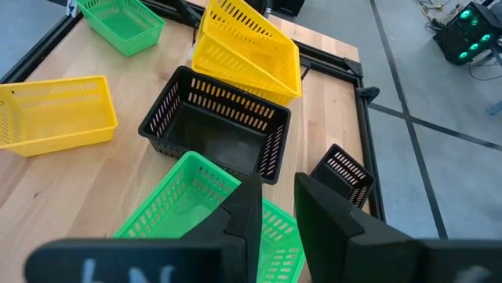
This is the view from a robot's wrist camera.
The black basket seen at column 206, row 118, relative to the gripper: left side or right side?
left

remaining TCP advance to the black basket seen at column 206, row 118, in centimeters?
25.1 cm

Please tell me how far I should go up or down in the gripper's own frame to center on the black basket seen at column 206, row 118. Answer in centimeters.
down by 4.1 cm

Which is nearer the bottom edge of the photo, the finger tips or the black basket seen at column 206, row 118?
the finger tips

